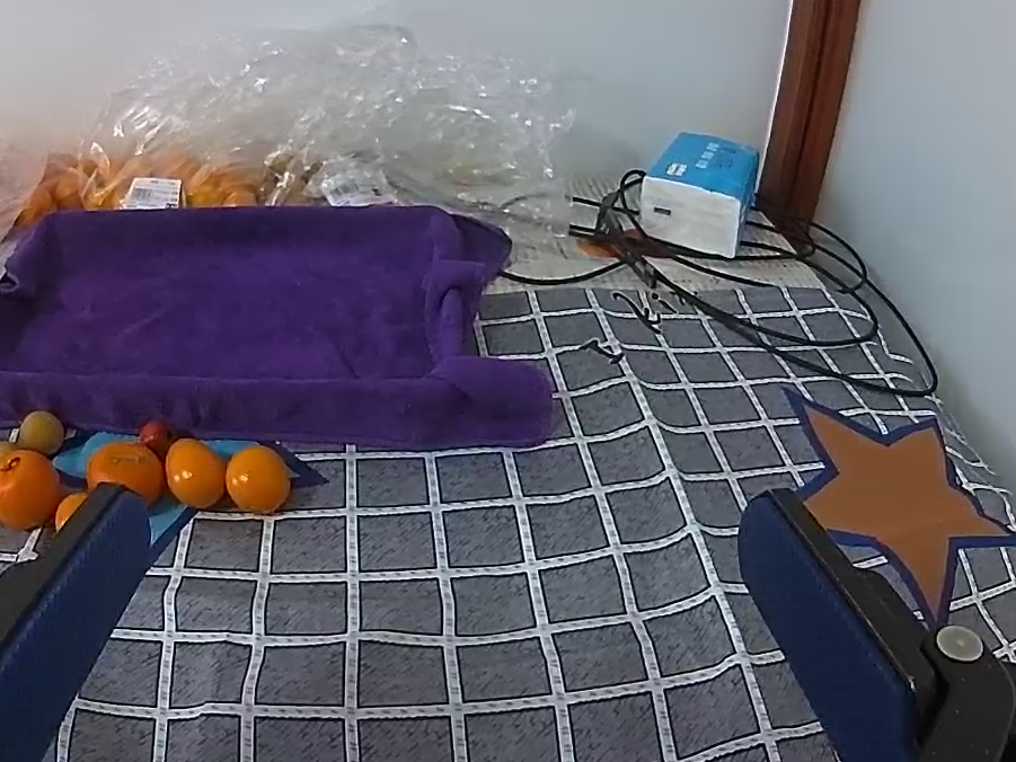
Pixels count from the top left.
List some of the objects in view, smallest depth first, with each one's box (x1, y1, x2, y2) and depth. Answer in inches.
1. orange fruit: [87, 442, 165, 504], 12.5 in
2. orange fruit: [166, 438, 226, 508], 12.8 in
3. orange fruit: [224, 445, 292, 514], 12.8 in
4. green-brown round fruit: [16, 410, 67, 455], 13.4 in
5. blue and white tissue pack: [639, 133, 759, 257], 21.4 in
6. black cable: [502, 170, 938, 399], 21.6 in
7. clear plastic bag: [26, 24, 573, 231], 23.2 in

